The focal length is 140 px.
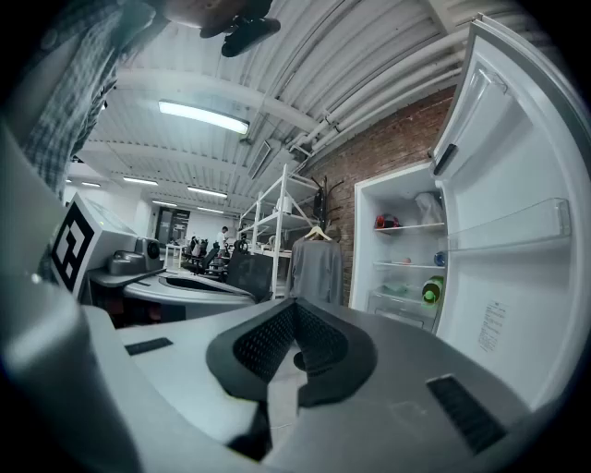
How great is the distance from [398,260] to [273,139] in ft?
7.40

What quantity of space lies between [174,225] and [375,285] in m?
5.28

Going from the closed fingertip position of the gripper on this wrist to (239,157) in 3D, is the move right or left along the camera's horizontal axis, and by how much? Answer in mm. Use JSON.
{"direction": "left", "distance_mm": 1133}

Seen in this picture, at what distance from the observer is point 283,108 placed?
4.352 feet

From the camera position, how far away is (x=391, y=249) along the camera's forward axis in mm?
779

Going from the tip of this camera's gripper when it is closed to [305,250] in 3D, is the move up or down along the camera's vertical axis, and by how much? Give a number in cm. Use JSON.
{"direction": "down", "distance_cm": 7.6}

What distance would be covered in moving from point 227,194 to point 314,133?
10.651 feet

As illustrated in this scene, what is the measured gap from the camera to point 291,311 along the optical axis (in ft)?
0.32

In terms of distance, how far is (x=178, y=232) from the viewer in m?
3.68

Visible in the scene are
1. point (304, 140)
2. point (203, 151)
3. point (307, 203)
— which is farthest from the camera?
point (203, 151)

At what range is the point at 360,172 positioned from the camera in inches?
50.90

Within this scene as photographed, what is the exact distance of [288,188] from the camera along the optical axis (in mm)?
1612

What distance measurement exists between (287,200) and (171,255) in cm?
406.1

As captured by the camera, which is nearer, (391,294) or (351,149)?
(391,294)

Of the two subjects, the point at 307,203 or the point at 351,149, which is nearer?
the point at 351,149

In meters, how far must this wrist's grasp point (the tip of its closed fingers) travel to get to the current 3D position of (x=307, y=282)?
0.92

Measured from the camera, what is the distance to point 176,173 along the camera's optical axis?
9.681ft

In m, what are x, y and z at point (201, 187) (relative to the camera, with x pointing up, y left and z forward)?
(1.444, 2.901, 3.692)

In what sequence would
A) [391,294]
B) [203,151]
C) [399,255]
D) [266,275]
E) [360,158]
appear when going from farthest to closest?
[203,151]
[360,158]
[266,275]
[399,255]
[391,294]

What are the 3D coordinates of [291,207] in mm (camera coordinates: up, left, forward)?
(282, 49, 1458)

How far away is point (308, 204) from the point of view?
1.97 meters

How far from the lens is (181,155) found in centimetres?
228.7

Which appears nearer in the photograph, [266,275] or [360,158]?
[266,275]

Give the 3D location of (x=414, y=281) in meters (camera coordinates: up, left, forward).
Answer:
(-0.292, -0.726, 0.679)

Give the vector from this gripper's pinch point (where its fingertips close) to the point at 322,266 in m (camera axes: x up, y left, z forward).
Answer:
(-0.169, -0.189, 0.815)

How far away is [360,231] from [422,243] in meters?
0.46

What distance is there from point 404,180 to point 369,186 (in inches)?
6.79
